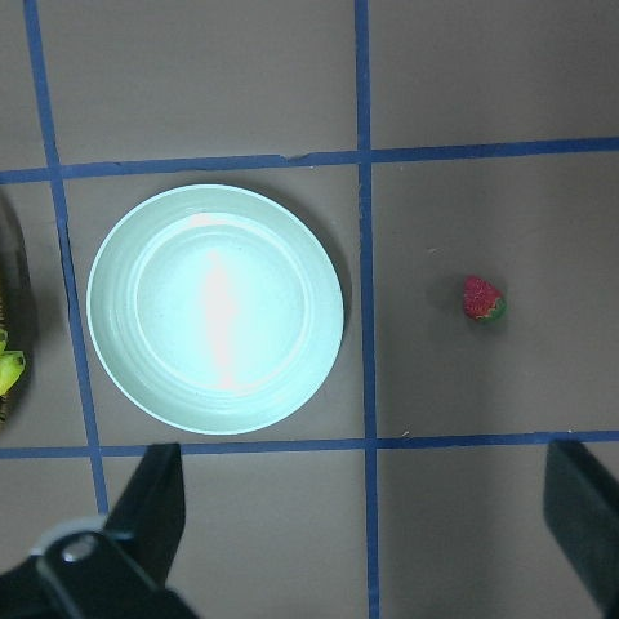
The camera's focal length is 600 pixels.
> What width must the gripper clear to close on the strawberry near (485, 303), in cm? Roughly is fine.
3 cm
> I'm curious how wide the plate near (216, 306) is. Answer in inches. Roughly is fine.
8 in
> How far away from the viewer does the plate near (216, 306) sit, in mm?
478 mm
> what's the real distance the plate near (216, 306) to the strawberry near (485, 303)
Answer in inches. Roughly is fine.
8 in
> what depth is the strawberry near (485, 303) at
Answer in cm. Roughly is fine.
45 cm
